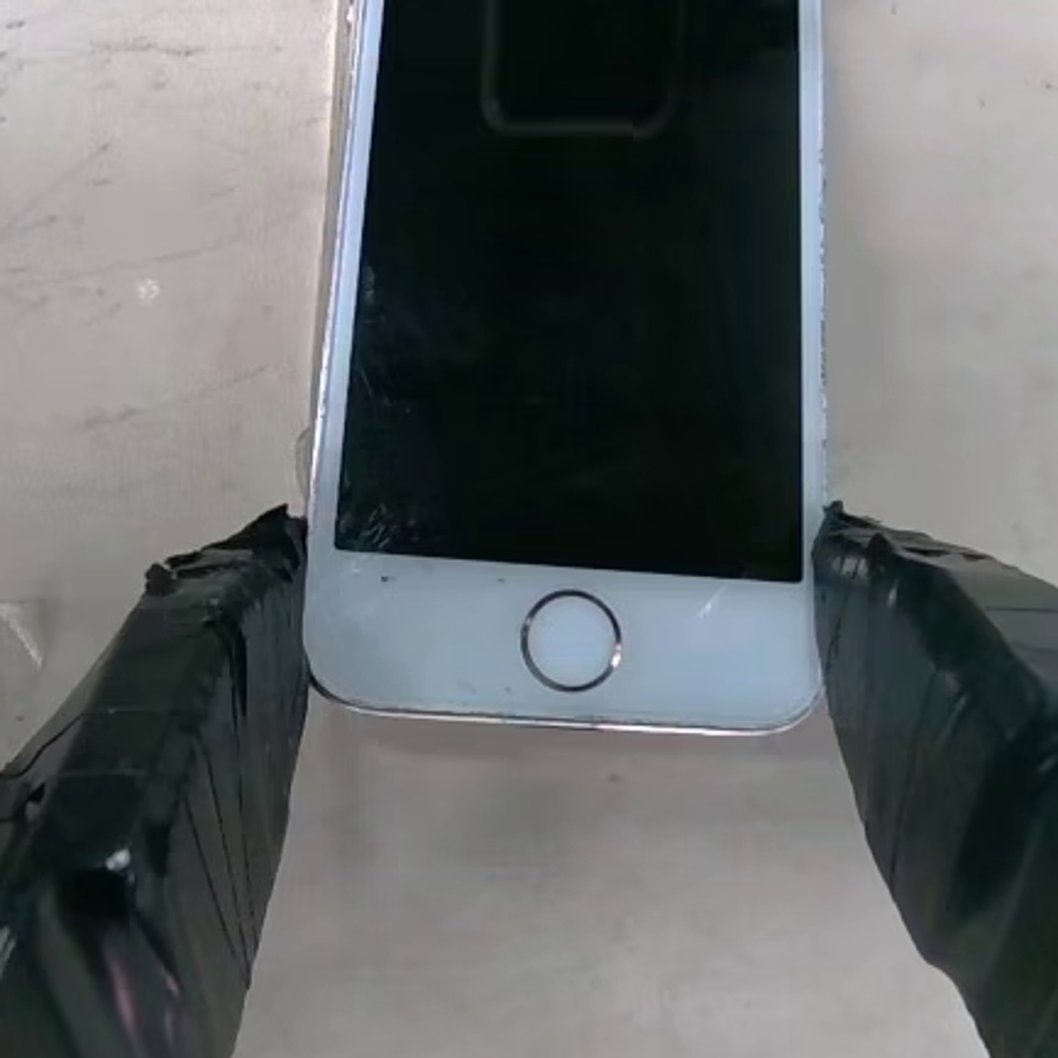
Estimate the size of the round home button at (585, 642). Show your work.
Actual span ≈ 1.0 cm
Edge pixels: (521, 642), (621, 642)
Span in pixels = 621 − 521 = 100 px
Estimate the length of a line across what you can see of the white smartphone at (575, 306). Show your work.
Actual span ≈ 5.3 cm
Edge pixels: (327, 298), (821, 315)
Span in pixels = √((821 − 327)² + (315 − 298)²) = 494 px
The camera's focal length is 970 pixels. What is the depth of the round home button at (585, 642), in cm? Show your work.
Depth = focal length × actual span ÷ span in pixels = 970 × 1.0 ÷ 100 = 9.7 cm
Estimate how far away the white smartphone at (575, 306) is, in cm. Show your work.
Depth = focal length × actual span ÷ span in pixels = 970 × 5.3 ÷ 494 = 10.4 cm
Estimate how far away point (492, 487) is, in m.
0.100
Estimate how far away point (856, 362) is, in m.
0.121
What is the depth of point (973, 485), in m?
0.121
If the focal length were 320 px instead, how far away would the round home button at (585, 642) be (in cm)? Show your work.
Depth = focal length × actual span ÷ span in pixels = 320 × 1.0 ÷ 100 = 3.2 cm
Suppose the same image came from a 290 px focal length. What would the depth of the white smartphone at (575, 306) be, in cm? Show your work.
Depth = focal length × actual span ÷ span in pixels = 290 × 5.3 ÷ 494 = 3.1 cm
